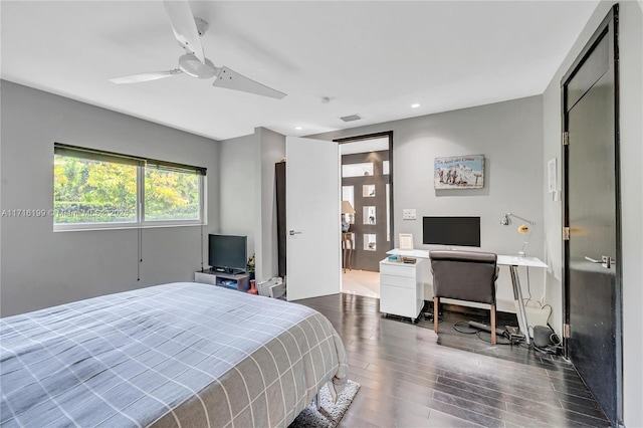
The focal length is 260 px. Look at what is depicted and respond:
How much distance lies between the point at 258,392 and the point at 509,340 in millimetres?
2546

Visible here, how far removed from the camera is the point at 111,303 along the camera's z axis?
175 cm

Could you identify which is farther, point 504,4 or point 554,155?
point 554,155

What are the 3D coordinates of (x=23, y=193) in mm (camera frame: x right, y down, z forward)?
(-2992, -207, 2646)

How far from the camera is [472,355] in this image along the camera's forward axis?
2293 millimetres

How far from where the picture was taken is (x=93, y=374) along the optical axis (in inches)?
39.8

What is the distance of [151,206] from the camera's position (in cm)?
389

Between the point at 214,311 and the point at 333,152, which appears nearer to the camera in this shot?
the point at 214,311

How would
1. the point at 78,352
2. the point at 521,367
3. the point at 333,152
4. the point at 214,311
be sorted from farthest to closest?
1. the point at 333,152
2. the point at 521,367
3. the point at 214,311
4. the point at 78,352

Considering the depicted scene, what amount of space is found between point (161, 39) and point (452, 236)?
3.47 metres

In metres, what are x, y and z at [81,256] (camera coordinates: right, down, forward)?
(-2.79, 0.50, 3.07)

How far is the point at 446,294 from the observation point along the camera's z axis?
104 inches

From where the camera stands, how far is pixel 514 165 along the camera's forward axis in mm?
2998

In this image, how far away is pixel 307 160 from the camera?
3873mm

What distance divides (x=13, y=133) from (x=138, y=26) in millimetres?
2019

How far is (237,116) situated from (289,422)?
3.38 m

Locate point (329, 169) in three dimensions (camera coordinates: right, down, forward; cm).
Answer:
(12, -68, 403)

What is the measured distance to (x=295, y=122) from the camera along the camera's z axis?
12.4 ft

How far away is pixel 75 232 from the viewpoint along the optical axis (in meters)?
3.03

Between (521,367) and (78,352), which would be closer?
(78,352)

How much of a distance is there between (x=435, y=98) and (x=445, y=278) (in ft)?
6.50

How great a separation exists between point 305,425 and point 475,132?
11.2ft

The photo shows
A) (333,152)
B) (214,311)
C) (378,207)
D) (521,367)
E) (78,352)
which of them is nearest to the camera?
(78,352)
